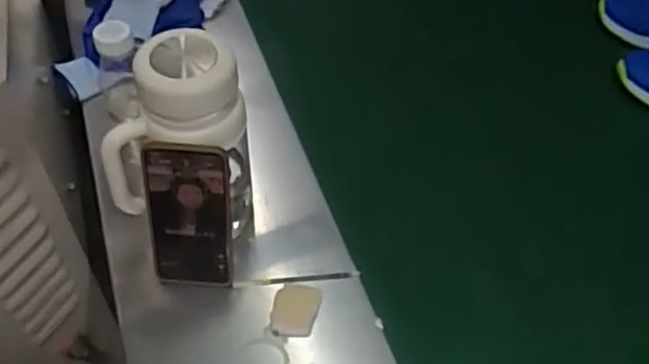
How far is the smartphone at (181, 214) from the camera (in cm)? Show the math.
Opposite edges: (185, 145), (189, 283)
Real size parallel to the image plane ≈ 13.3 cm
Size in pixels = √((189 - 185)² + (283 - 145)²) = 138 px
Focal length ≈ 670 px
Distance from the camera = focal length · real size / size in pixels = 670 · 13.3 / 138 = 64.6 cm
